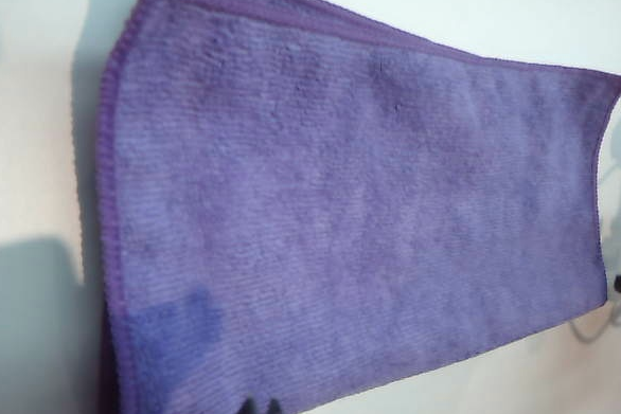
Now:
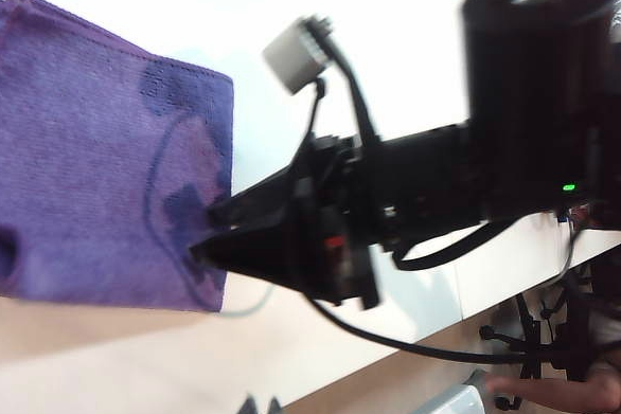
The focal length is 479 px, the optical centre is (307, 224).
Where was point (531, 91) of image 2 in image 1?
moved
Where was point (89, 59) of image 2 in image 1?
[305, 81]
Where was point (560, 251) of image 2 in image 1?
out of view
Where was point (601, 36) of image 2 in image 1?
moved
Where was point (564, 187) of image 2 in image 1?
moved
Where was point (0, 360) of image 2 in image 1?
out of view
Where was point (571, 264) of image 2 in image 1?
out of view
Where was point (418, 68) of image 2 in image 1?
out of view
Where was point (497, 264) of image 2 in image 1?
out of view
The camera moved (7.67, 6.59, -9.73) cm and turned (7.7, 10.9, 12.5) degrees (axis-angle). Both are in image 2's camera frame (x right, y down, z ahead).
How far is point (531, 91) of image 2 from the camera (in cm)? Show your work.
Same point in image 1: it moved, so can't triangulate
Estimated depth ≈ 19.3 cm
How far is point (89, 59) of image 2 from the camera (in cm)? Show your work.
Same point in image 1: (305, 81)
Lens distortion: small
Corrected for the turn = (305, 81) rotated by (-7.7, -10.9, -12.5) degrees = (191, 160)
Disparity in x = 191 - 89 = 102 px
Pixels from centre = 191 - 307 = -116 px
Depth = (focal length × move right - pixels from centre × move ahead) / disparity = (479 × 7.67 - (-116) × (-9.73)) / 102 = (3673.93 - 1128.68) / 102 = 2545.25 / 102 = 25.0 cm
